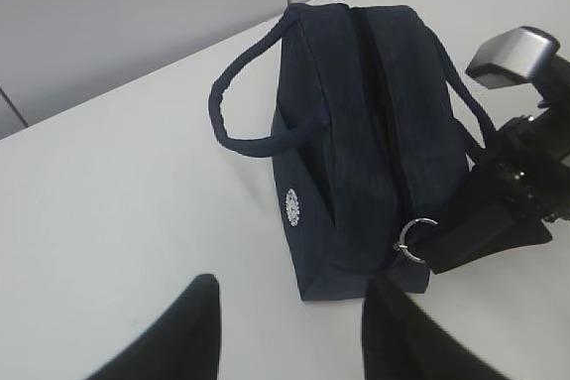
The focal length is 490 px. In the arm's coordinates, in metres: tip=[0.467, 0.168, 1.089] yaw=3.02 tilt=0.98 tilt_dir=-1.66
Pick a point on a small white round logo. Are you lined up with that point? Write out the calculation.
Small white round logo: pixel (291, 195)
Spot straight below the gripper: below the picture
Error right in the picture ≈ -0.004 m
Error up in the picture ≈ 0.200 m
Picture right, in the arm's axes = (cos(yaw), sin(yaw)) = (cos(3.02), sin(3.02)) = (-0.993, 0.121)
Picture up, in the arm's axes = (-sin(yaw), cos(yaw)) = (-0.121, -0.993)
Move = error right × picture right + error up × picture up = -0.004 × (-0.993, 0.121) + 0.200 × (-0.121, -0.993) = (-0.020, -0.199) m
New position = tip + move = (0.467, 0.168) + (-0.020, -0.199) = (0.447, -0.031) m
Distance to move = √((-0.020)² + (-0.199)²) = 0.200 m
Lined up (within 0.02 m)? 0.200 ≥ 0.02, so no
